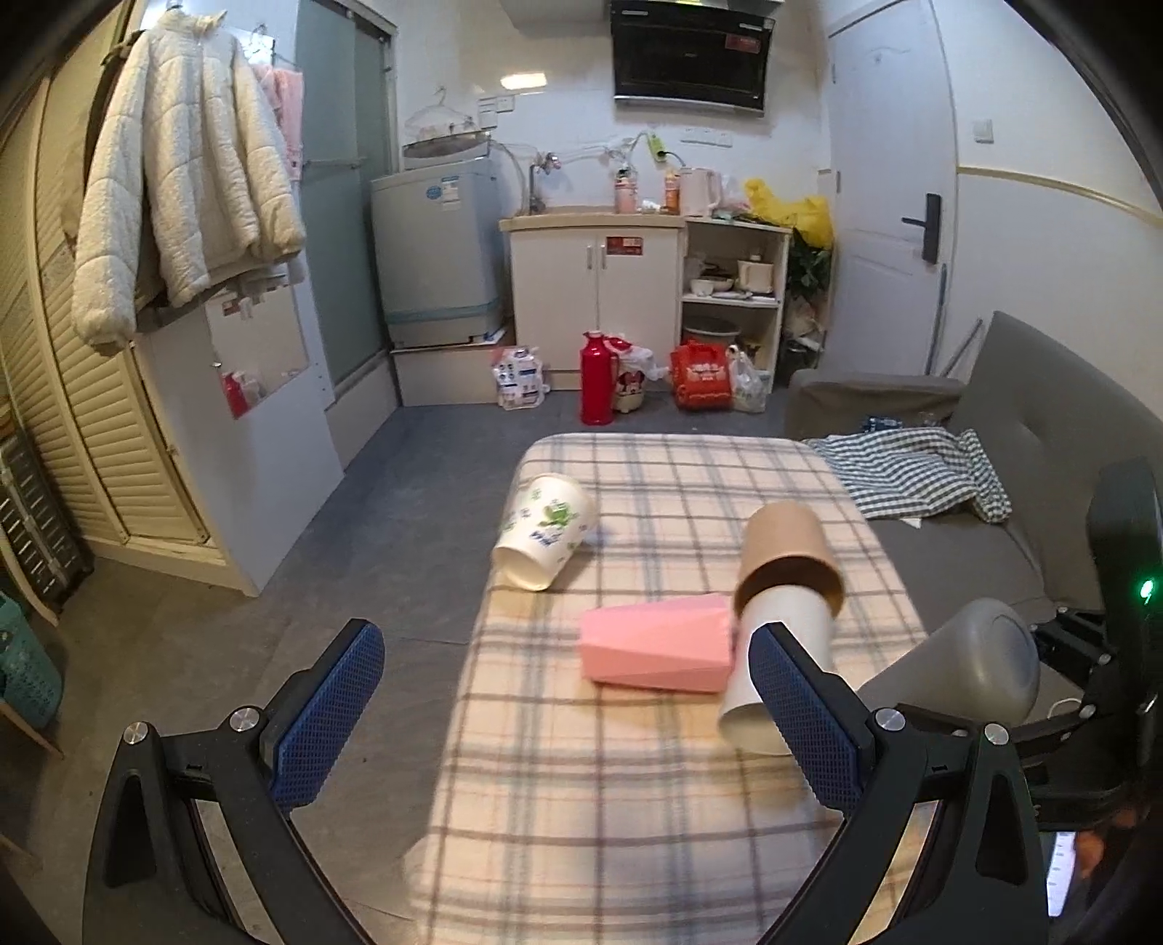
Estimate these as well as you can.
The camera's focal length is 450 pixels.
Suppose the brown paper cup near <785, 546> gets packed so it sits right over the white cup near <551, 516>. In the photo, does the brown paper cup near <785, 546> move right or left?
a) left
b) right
a) left
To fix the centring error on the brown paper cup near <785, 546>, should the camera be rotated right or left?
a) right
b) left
a) right
